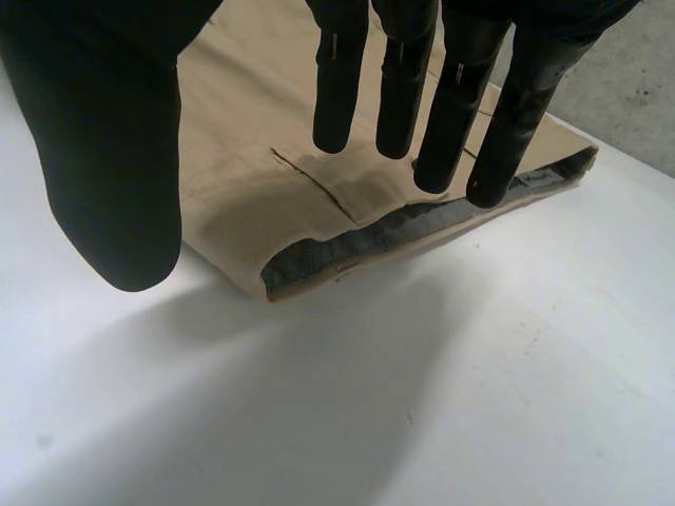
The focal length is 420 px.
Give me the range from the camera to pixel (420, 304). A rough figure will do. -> It's 18 cm away.
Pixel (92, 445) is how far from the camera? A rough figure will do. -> Approximately 10 cm.
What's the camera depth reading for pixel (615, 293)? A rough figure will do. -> Around 23 cm.
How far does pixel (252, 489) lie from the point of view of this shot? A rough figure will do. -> The depth is 10 cm.
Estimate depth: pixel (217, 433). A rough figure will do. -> Approximately 11 cm.
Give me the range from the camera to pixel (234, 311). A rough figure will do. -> Looks like 15 cm.
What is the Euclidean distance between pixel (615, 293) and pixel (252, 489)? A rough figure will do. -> 23 cm
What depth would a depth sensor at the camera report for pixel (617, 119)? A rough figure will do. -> The camera is 59 cm from pixel (617, 119).
